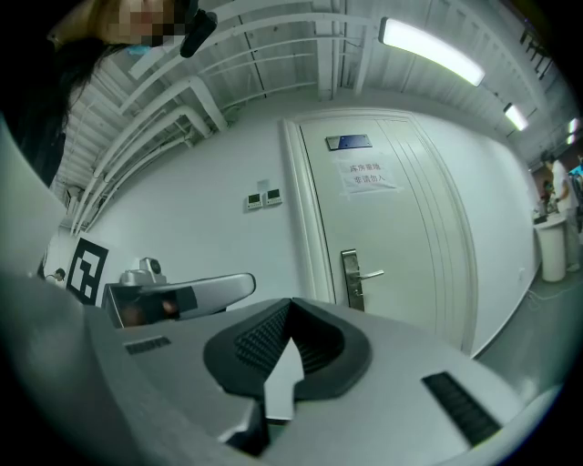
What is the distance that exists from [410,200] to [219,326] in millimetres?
893

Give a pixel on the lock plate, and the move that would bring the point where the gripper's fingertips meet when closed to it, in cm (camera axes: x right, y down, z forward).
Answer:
(351, 278), offset (27.1, 15.6, 46.3)

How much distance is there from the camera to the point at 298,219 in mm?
662

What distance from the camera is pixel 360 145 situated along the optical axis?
2.294 ft

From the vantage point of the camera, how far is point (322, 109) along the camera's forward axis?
79.1cm

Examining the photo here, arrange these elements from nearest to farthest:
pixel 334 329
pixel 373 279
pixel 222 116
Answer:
1. pixel 334 329
2. pixel 373 279
3. pixel 222 116

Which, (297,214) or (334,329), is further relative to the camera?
(297,214)

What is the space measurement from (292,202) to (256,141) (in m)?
0.54

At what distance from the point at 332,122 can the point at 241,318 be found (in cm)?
108.9

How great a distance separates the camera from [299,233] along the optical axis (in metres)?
0.65

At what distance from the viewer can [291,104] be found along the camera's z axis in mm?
865

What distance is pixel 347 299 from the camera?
56.1 centimetres

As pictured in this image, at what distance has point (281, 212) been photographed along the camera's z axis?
2.253ft

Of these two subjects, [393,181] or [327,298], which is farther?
[393,181]

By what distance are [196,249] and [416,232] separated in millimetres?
1226

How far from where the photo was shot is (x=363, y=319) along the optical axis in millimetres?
68

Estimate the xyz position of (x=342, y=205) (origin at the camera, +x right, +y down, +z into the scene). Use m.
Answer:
(0.247, -0.129, 0.650)

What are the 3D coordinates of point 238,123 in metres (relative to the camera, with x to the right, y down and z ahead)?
(-0.434, -0.872, 0.898)
